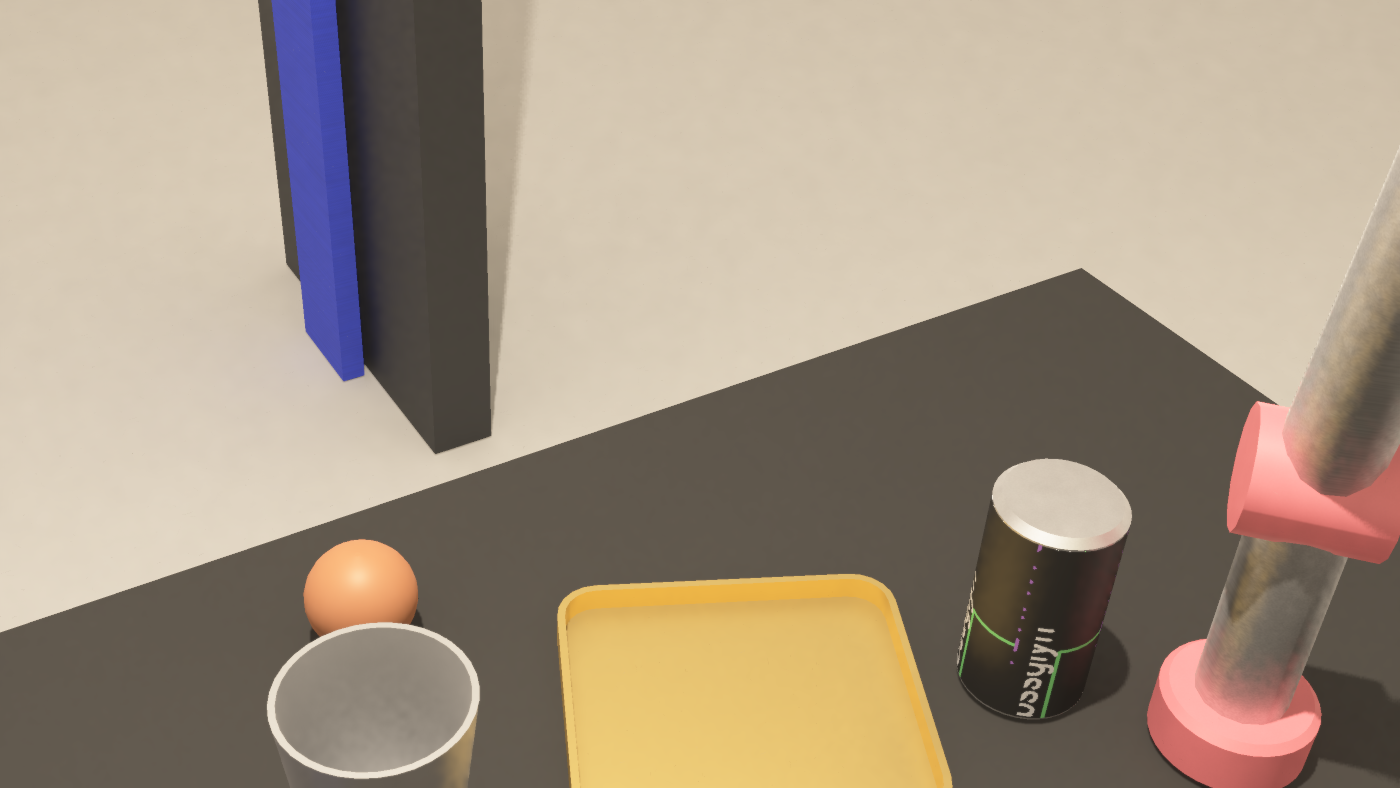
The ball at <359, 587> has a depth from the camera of 32 inches.
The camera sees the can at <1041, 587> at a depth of 31 inches.
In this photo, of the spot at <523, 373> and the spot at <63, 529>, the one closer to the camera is the spot at <63, 529>.
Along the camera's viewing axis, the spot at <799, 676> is 33 inches out.
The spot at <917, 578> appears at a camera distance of 36 inches.
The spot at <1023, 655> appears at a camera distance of 32 inches.
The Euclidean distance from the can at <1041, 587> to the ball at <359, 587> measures 13 inches.
